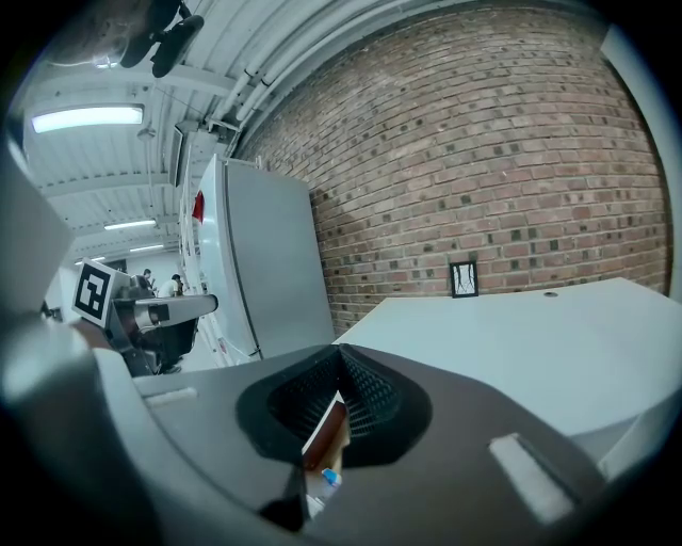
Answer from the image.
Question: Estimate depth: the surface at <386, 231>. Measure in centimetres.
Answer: approximately 76.8cm

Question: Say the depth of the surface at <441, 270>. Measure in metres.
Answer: approximately 0.645m

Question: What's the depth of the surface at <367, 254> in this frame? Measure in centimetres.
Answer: approximately 85.2cm

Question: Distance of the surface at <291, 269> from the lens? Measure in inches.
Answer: approximately 30.9in

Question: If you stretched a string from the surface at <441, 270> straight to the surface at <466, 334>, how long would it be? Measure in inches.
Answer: approximately 13.4in

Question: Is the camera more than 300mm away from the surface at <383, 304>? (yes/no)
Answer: yes

